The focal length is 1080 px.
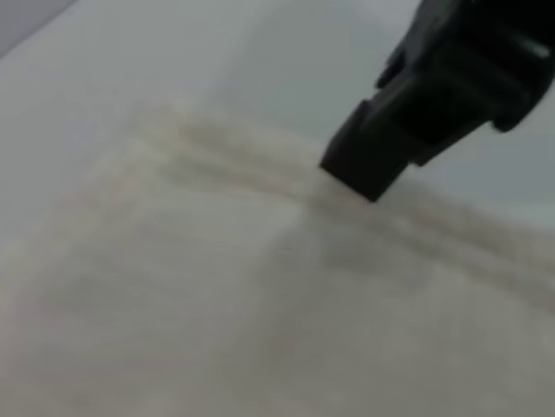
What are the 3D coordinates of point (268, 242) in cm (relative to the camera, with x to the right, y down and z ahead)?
(-0.3, 1.1, 34.0)

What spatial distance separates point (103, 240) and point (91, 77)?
0.10 meters

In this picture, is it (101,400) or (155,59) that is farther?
(155,59)

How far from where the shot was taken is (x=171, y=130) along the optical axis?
38.6 centimetres

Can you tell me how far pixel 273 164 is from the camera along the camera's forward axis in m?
0.37

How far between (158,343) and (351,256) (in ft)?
0.21

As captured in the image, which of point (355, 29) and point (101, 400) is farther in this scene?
point (355, 29)

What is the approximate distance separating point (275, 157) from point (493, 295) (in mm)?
91

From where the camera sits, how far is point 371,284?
324 mm

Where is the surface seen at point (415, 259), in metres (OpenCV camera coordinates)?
(0.041, 0.015, 0.330)

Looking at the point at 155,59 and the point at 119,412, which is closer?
the point at 119,412

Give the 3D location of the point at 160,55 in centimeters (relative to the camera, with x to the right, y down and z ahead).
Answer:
(-4.6, -6.1, 42.4)

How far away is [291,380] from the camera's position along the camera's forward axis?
0.30 meters

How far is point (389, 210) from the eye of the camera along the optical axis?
34.5 cm

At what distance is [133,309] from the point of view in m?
0.32

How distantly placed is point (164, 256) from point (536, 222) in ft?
0.37

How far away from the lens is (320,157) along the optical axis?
0.37m

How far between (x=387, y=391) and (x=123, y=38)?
0.673 feet

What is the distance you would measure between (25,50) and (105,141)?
76 millimetres

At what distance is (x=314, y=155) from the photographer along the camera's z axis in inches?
14.47

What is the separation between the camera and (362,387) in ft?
0.97
